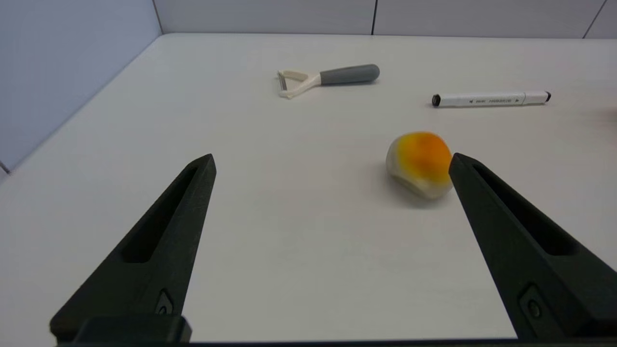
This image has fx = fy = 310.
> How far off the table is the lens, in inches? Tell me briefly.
The camera is 8.0 inches above the table.
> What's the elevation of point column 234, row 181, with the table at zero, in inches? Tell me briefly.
Measured up from the table, point column 234, row 181 is at 0.0 inches.
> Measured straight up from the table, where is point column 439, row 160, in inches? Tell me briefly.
Point column 439, row 160 is 1.6 inches above the table.
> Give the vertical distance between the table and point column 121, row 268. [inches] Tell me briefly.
Relative to the table, the height of point column 121, row 268 is 5.5 inches.
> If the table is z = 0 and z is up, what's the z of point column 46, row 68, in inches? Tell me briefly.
Relative to the table, the height of point column 46, row 68 is 2.3 inches.
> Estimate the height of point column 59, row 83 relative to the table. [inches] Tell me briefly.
Point column 59, row 83 is 1.6 inches above the table.
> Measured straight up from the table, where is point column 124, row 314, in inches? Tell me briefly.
Relative to the table, the height of point column 124, row 314 is 5.6 inches.
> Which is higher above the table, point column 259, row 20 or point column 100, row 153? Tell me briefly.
The one that's higher is point column 259, row 20.
